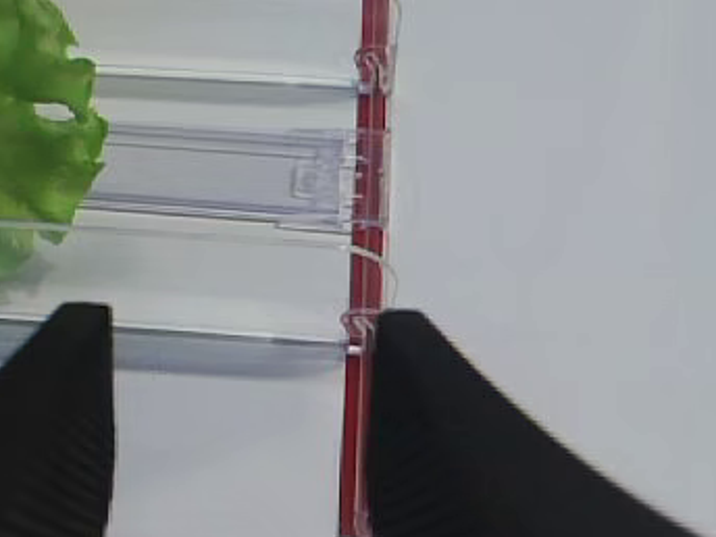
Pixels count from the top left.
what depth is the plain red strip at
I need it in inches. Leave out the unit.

14.0

